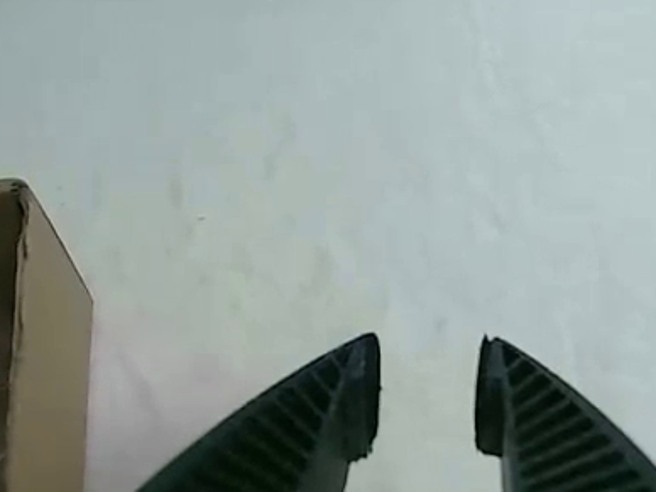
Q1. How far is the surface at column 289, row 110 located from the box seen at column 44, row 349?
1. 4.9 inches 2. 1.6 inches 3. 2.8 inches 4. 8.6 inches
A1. 1.

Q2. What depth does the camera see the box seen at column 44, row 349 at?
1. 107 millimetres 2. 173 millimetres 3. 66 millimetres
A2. 2.

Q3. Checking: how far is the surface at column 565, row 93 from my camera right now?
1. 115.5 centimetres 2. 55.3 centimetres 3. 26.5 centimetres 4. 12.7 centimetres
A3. 3.

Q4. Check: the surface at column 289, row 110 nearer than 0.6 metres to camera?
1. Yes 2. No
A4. 1.

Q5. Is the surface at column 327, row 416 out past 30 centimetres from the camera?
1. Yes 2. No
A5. 2.

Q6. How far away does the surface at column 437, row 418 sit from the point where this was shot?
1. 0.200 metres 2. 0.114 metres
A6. 1.

